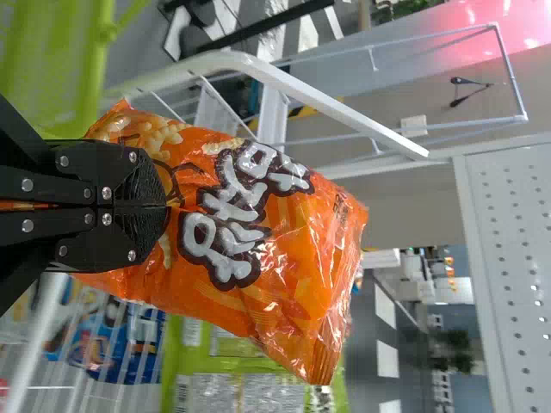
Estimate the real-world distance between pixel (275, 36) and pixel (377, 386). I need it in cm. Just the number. 482.9
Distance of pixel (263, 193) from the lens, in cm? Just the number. 18.1
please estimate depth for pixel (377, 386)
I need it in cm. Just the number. 491.1
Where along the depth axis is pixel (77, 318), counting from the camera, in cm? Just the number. 44.6
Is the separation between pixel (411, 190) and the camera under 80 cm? No
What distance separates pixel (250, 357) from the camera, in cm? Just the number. 39.4
